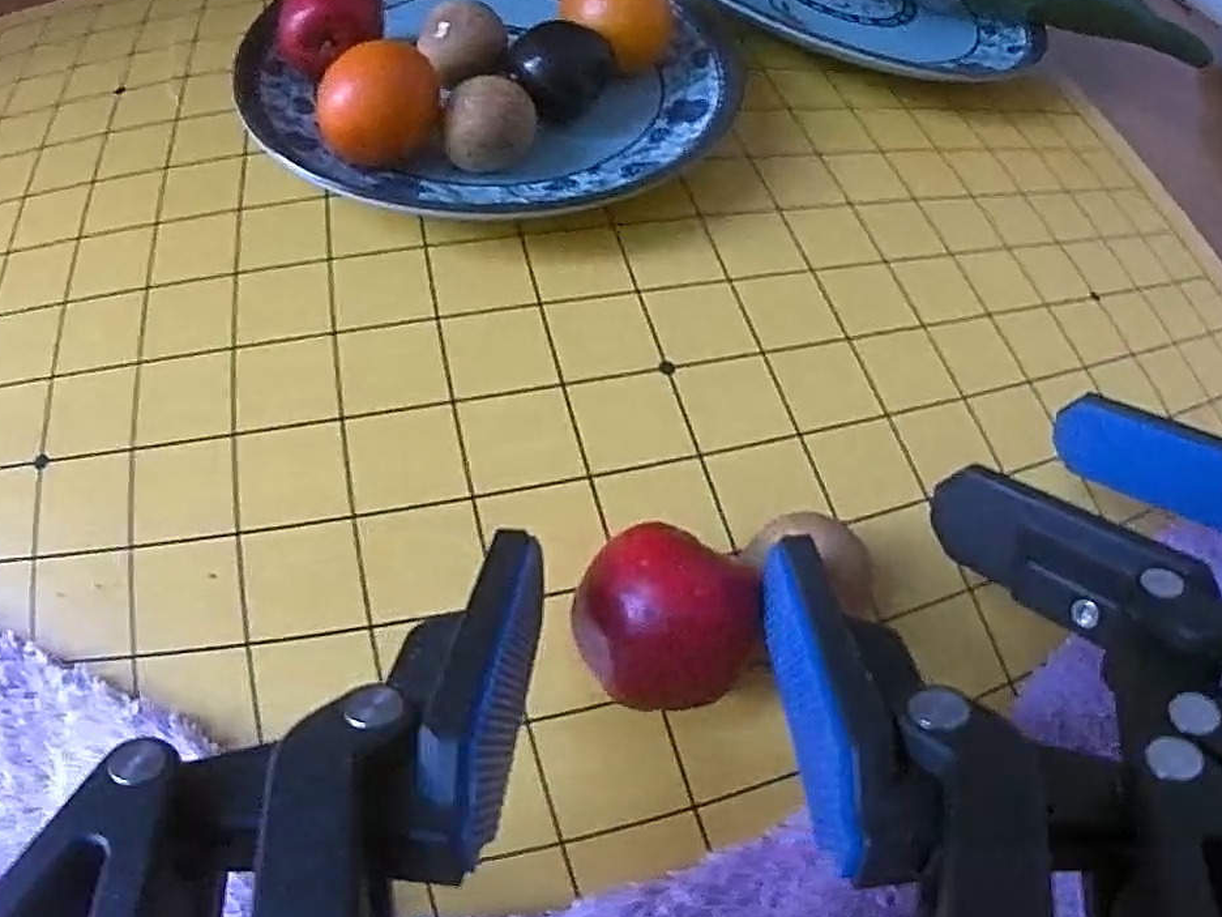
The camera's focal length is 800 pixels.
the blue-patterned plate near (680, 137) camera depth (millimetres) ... 213
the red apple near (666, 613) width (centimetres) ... 3
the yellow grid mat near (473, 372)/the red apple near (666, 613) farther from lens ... yellow grid mat
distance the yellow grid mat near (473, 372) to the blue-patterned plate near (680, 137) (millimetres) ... 89
